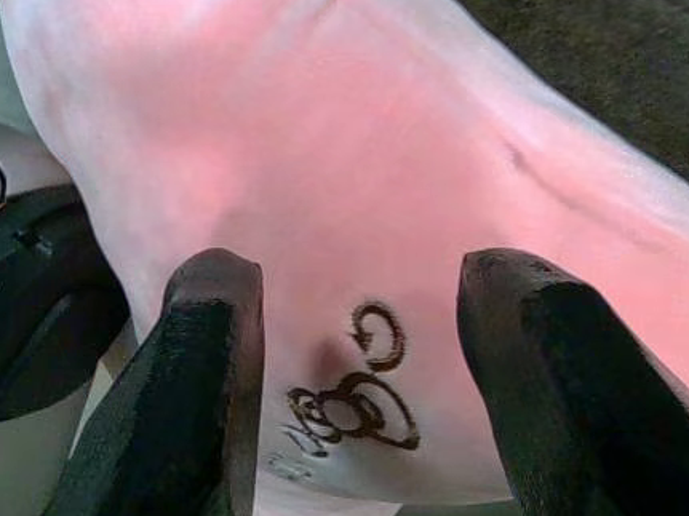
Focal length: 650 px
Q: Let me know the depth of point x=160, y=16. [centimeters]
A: 14.1 cm.
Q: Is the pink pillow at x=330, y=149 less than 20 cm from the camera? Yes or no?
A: Yes.
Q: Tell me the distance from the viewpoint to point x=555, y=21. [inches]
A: 5.9 in.
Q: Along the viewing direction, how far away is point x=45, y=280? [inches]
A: 8.6 in.
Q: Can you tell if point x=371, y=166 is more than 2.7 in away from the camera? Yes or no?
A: Yes.
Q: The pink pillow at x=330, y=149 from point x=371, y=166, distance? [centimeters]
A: 1.0 cm.
